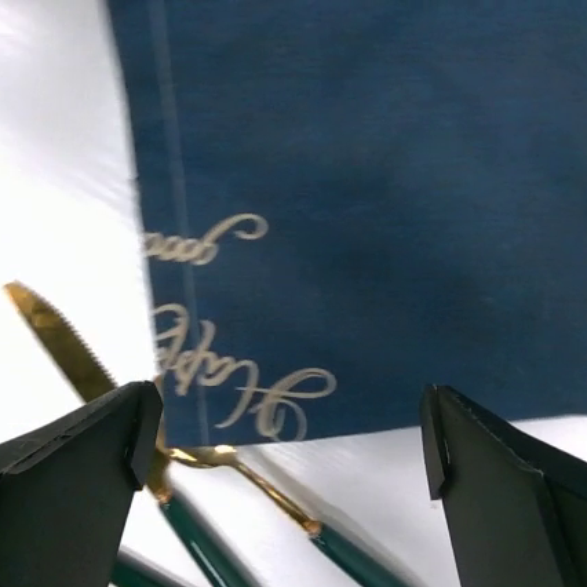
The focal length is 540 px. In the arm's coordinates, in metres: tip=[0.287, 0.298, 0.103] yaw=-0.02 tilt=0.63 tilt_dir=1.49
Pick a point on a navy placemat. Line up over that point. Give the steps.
Navy placemat: at (407, 207)
Going straight down, the gripper lands at: (287, 322)
Offset right in the picture ≈ 0.049 m
Offset up in the picture ≈ 0.048 m
Picture right, in the arm's axes = (cos(yaw), sin(yaw)) = (cos(-0.02), sin(-0.02)) = (1.000, -0.020)
Picture up, in the arm's axes = (-sin(yaw), cos(yaw)) = (0.020, 1.000)
Move = offset right * picture right + offset up * picture up = 0.049 * (1.000, -0.020) + 0.048 * (0.020, 1.000) = (0.050, 0.047) m
Target = tip + move = (0.287, 0.298) + (0.050, 0.047) = (0.337, 0.345) m
Distance to move = sqrt(0.050^2 + 0.047^2) = 0.069 m
Already lined up (within 0.02 m)? 0.069 >= 0.02, so no
